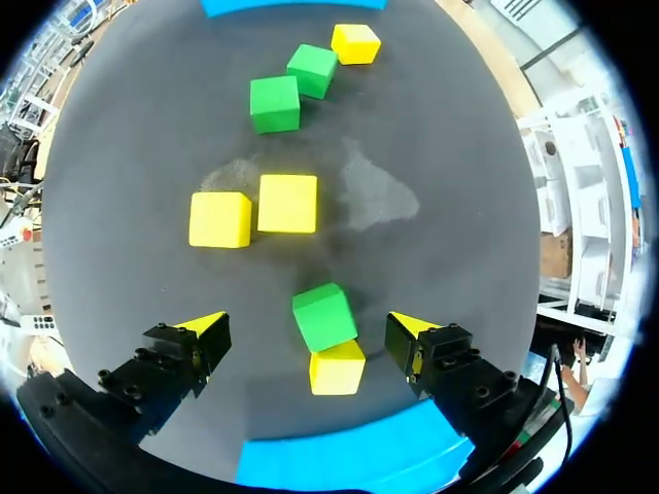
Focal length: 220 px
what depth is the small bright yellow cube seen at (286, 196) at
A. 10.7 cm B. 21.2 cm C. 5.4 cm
A
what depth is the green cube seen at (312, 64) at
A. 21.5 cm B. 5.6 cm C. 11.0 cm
C
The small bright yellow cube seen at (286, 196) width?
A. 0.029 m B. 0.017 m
A
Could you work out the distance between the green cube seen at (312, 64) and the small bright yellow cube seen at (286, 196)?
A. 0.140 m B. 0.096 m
B
